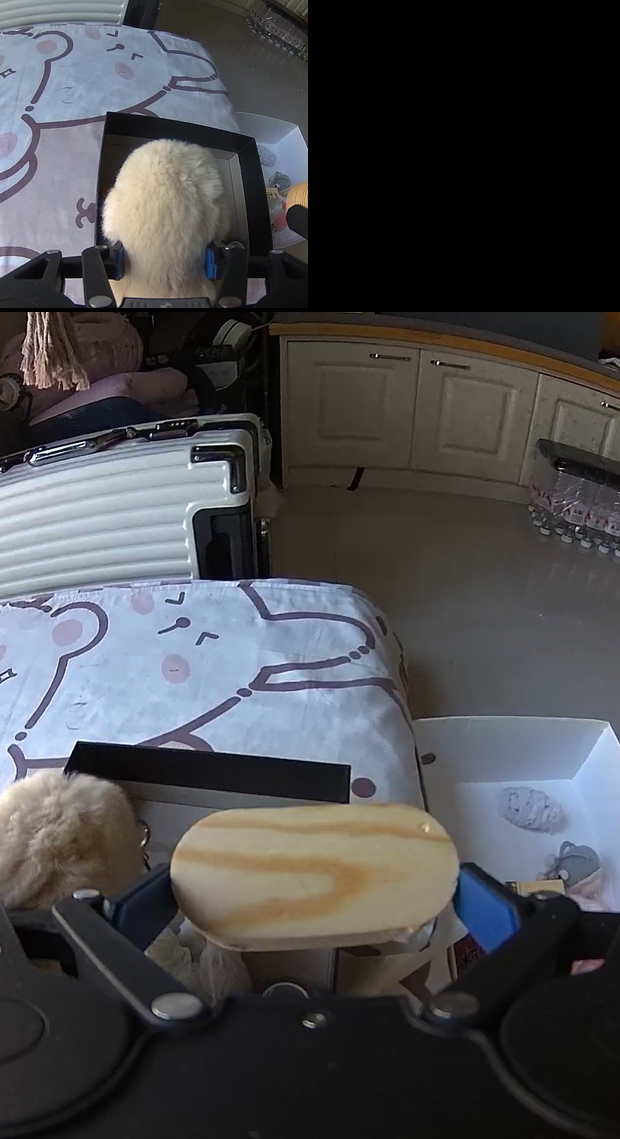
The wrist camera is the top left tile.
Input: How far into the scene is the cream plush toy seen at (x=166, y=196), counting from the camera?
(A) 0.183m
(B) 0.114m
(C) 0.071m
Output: B
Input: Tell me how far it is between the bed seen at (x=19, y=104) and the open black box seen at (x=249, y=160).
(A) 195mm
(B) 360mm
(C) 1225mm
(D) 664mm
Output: B
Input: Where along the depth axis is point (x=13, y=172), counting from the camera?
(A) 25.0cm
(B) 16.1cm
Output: A
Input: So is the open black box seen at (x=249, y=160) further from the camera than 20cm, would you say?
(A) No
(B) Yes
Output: B
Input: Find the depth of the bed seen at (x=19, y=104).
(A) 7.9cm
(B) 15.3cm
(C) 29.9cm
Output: C
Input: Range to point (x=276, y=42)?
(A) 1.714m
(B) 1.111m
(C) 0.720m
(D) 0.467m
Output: B
